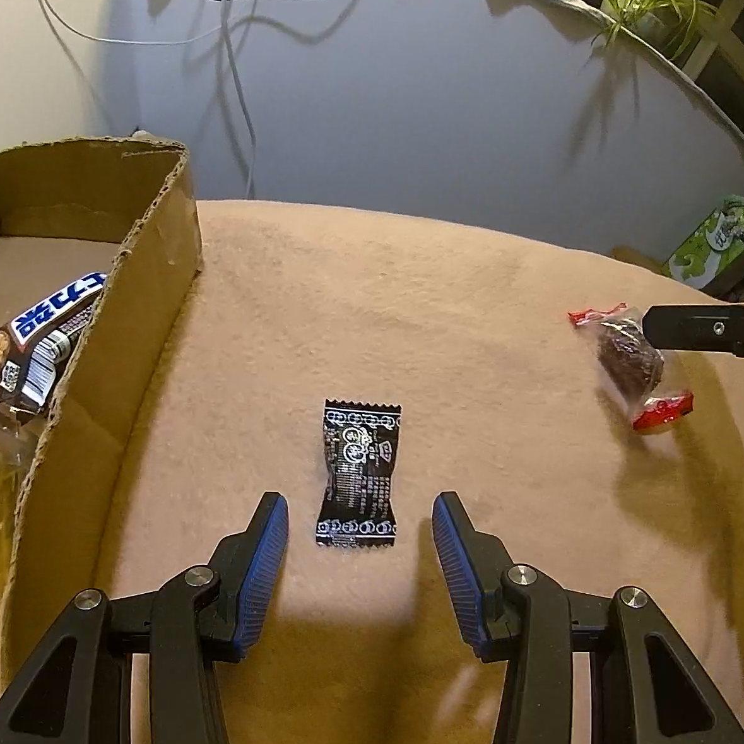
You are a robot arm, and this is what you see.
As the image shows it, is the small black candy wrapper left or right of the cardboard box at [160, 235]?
right

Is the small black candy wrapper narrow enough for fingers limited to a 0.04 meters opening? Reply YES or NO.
YES

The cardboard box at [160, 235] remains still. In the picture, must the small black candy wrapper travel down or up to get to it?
up

